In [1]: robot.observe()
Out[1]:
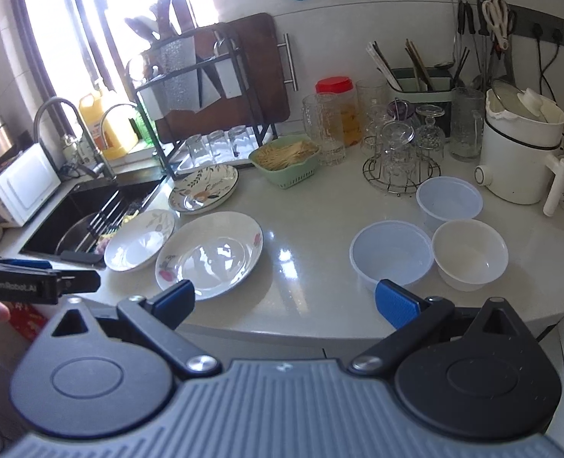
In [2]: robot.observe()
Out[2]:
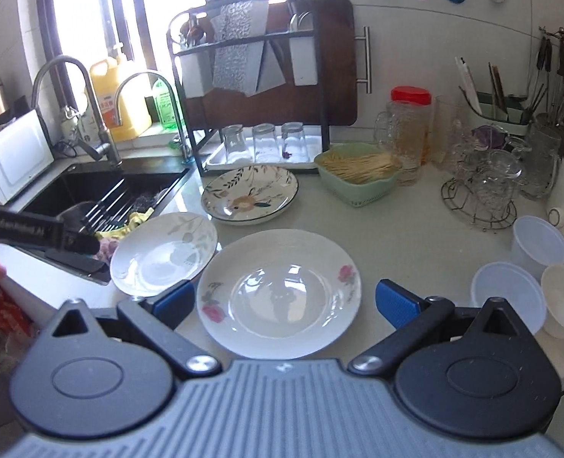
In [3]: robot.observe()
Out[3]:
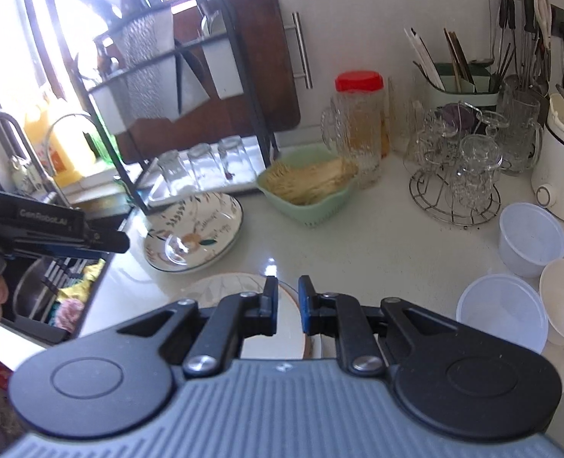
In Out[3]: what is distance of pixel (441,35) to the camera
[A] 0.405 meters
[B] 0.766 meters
[A] 0.405 meters
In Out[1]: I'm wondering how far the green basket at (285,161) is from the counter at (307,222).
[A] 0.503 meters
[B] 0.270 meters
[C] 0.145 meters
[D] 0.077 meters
[C] 0.145 meters
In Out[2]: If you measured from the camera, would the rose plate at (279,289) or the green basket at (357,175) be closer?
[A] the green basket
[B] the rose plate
[B] the rose plate
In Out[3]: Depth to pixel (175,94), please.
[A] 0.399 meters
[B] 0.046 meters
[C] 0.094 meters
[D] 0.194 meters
[A] 0.399 meters
